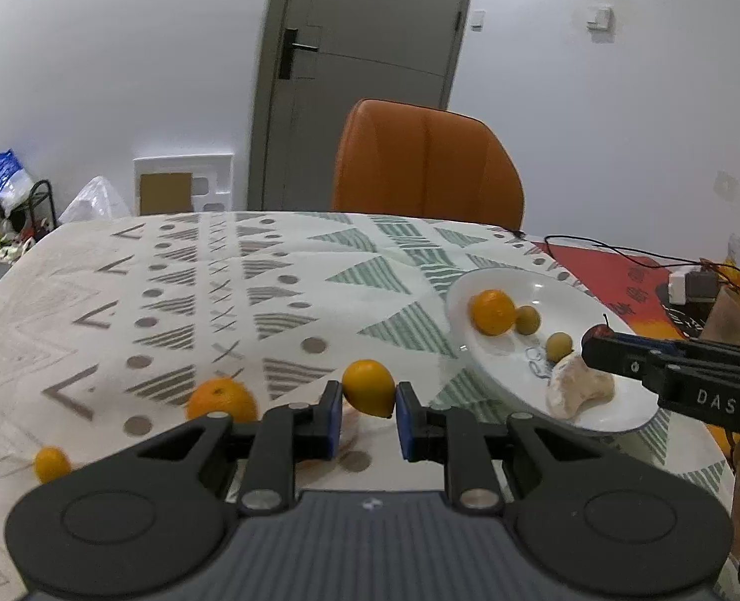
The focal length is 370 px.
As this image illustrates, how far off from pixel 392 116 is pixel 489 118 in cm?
84.4

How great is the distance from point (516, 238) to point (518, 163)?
84.5cm

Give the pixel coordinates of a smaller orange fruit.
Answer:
[51,463]

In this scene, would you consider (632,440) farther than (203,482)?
Yes

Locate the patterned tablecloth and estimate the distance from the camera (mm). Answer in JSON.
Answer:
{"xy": [175, 289], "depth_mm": 294}

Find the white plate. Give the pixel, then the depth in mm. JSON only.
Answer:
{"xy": [505, 369], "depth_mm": 276}

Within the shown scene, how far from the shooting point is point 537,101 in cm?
106.0

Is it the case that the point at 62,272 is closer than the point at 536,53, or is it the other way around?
the point at 62,272

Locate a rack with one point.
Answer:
(52, 203)

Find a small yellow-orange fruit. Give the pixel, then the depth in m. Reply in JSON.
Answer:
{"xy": [368, 387], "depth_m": 0.144}

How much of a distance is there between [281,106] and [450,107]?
31.01 inches

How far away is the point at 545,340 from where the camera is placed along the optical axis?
0.317 m

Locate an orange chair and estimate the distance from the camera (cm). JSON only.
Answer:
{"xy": [427, 161], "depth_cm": 77.4}

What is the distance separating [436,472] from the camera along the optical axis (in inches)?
7.67

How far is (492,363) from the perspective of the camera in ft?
0.910

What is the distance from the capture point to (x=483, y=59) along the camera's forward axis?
1.286 metres

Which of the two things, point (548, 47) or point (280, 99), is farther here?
point (280, 99)

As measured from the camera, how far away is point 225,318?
26.7 cm

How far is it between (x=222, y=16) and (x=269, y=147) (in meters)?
0.647

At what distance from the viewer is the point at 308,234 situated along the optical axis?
0.417 m

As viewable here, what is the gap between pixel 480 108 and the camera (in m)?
1.371

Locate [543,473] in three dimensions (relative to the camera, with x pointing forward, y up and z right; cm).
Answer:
(6.3, -3.5, 3.5)

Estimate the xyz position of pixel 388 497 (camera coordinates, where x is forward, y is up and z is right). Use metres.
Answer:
(0.060, -0.035, 0.003)
